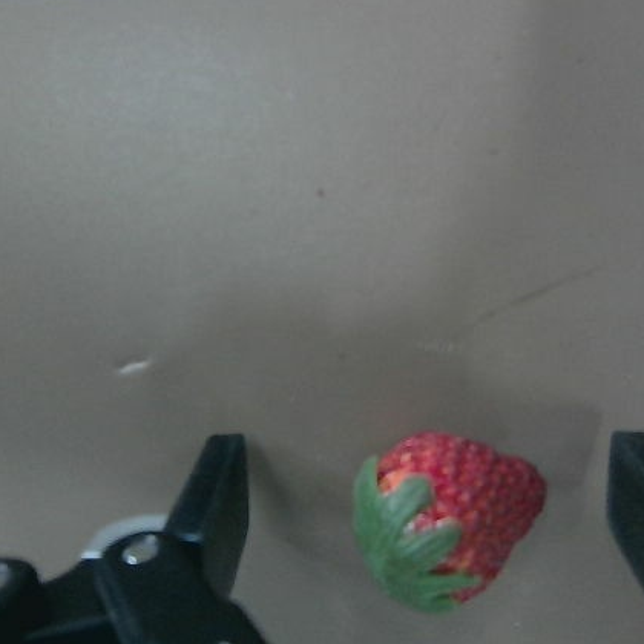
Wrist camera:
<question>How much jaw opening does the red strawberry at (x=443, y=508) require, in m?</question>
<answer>0.033 metres or so.</answer>
